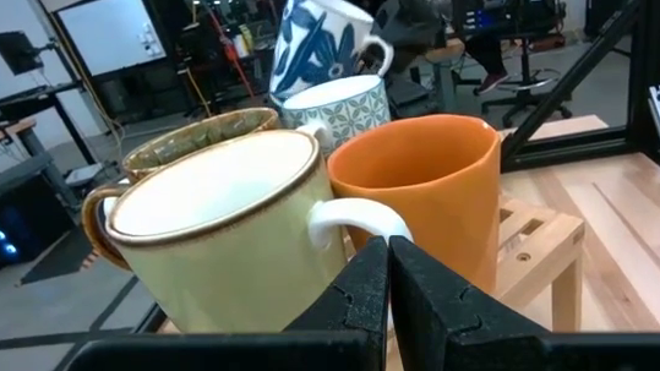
- How far away from the viewer does point (45, 356) sit?
- That's 210.5 cm.
- Given point (529, 244) and point (458, 212), return the one closer to the camera.
- Looks like point (458, 212).
- What's the range from the camera to point (328, 298)?
- Roughly 7.0 cm from the viewpoint.
